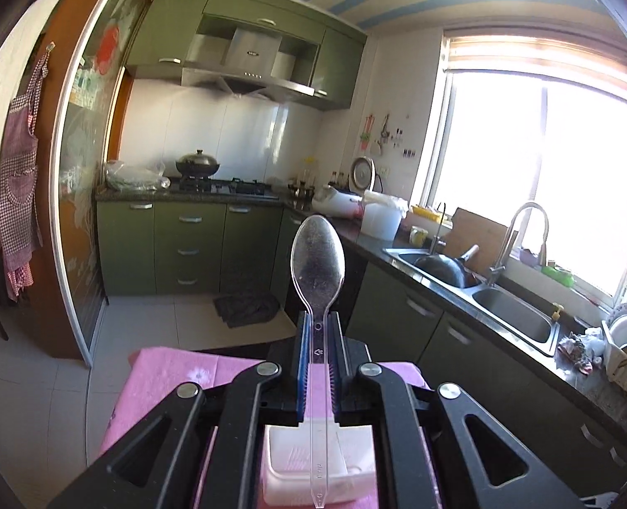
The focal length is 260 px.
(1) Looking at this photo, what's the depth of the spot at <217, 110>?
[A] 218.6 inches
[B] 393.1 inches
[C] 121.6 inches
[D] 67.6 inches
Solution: D
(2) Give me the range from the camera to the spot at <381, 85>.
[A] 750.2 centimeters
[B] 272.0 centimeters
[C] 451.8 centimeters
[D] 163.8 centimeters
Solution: D
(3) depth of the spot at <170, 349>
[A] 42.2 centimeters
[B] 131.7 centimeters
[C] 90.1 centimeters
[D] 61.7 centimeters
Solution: A
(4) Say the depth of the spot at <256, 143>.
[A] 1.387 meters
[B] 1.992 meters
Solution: B
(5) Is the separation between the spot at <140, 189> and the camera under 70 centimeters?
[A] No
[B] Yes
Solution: A
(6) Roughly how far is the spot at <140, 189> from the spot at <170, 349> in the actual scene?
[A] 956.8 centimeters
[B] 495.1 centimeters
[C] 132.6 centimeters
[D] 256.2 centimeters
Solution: C
